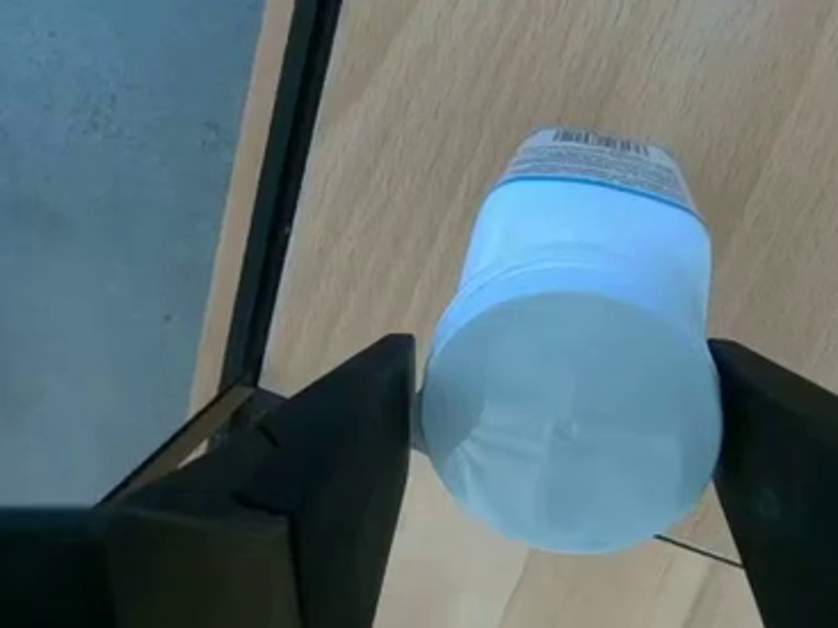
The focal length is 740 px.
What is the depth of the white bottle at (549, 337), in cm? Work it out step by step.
Real size ≈ 3.2 cm
Edge pixels: (444, 316), (712, 370)
Apparent size = √((712 - 444)² + (370 - 316)²) = 273 px
Depth = focal length · real size / apparent size = 740 · 3.2 / 273 = 8.7 cm
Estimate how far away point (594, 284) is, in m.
0.086
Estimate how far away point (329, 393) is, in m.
0.083
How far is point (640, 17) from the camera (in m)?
0.171
